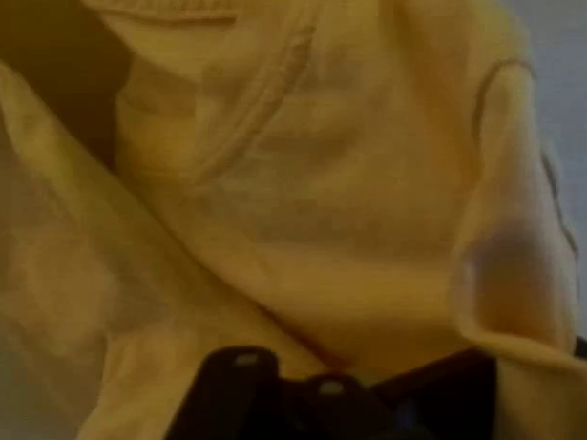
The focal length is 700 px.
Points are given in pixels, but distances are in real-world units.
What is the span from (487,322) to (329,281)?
43 mm

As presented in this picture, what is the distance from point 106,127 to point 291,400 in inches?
6.56

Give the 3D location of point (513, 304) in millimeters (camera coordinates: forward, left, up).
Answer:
(133, -43, -17)

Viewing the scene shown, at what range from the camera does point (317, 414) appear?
11.0 cm

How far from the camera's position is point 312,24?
0.511 ft

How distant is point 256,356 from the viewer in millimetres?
124

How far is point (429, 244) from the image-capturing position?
15.5cm

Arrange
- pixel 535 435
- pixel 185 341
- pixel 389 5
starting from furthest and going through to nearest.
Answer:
pixel 185 341 → pixel 389 5 → pixel 535 435

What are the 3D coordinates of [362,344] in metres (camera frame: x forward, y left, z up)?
(0.165, -0.016, -0.030)

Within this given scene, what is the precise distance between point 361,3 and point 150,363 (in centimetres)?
10.0

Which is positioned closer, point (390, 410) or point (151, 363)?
point (390, 410)

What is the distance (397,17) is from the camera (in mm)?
150

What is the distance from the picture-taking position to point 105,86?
0.827 ft

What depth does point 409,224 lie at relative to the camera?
0.513 ft

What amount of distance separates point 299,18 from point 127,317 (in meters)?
0.085

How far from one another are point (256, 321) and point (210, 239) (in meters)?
0.025

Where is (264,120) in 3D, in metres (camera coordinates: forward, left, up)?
(0.166, 0.006, 0.023)

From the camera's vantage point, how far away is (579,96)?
0.906 feet

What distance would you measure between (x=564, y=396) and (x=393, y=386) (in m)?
0.033

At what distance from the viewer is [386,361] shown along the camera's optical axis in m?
0.165

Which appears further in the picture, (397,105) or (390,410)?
(397,105)

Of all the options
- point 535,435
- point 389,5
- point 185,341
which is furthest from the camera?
point 185,341
